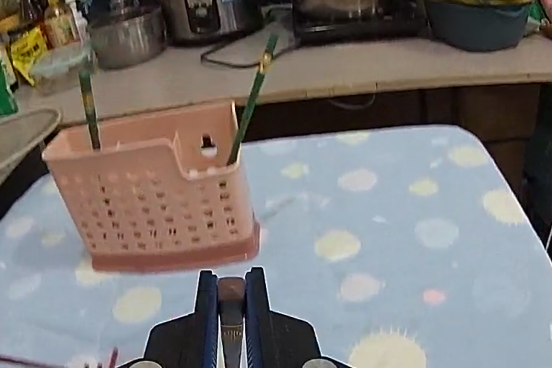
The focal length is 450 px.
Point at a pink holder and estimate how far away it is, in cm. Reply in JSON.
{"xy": [152, 189], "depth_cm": 40.3}
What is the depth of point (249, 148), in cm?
63.5
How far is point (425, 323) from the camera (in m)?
0.33
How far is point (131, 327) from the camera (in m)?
0.39
